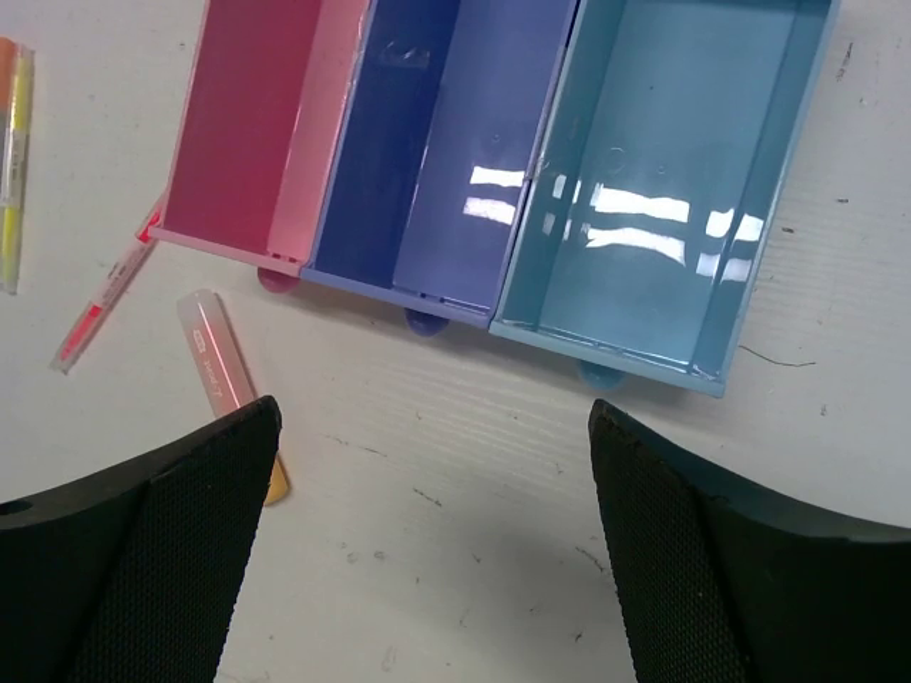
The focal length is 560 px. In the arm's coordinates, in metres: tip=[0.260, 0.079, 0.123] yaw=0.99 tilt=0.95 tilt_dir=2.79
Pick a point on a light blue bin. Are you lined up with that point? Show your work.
Light blue bin: pixel (681, 103)
Spot straight below the gripper: (514, 394)
Offset right in the image: about 0.071 m
Offset up in the image: about 0.125 m
Image right, in the arm's axes = (cos(yaw), sin(yaw)) = (cos(0.99), sin(0.99)) = (0.549, 0.836)
Image up, in the arm's axes = (-sin(yaw), cos(yaw)) = (-0.836, 0.549)
Move = offset right * image right + offset up * image up = 0.071 * (0.549, 0.836) + 0.125 * (-0.836, 0.549) = (-0.066, 0.128) m
Target = tip + move = (0.260, 0.079) + (-0.066, 0.128) = (0.194, 0.207) m
Distance to move = sqrt((-0.066)^2 + 0.128^2) = 0.144 m
Lined up (within 0.02 m)? 0.144 >= 0.02, so no
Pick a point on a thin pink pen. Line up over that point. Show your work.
Thin pink pen: pixel (131, 262)
Spot straight below the gripper: (514, 394)
Offset right in the image: about -0.221 m
Offset up in the image: about 0.070 m
Image right, in the arm's axes = (cos(yaw), sin(yaw)) = (cos(0.99), sin(0.99)) = (0.549, 0.836)
Image up, in the arm's axes = (-sin(yaw), cos(yaw)) = (-0.836, 0.549)
Move = offset right * image right + offset up * image up = -0.221 * (0.549, 0.836) + 0.070 * (-0.836, 0.549) = (-0.180, -0.146) m
Target = tip + move = (0.260, 0.079) + (-0.180, -0.146) = (0.080, -0.067) m
Distance to move = sqrt((-0.180)^2 + (-0.146)^2) = 0.232 m
Lined up to begin with (within 0.02 m)? 0.232 >= 0.02, so no
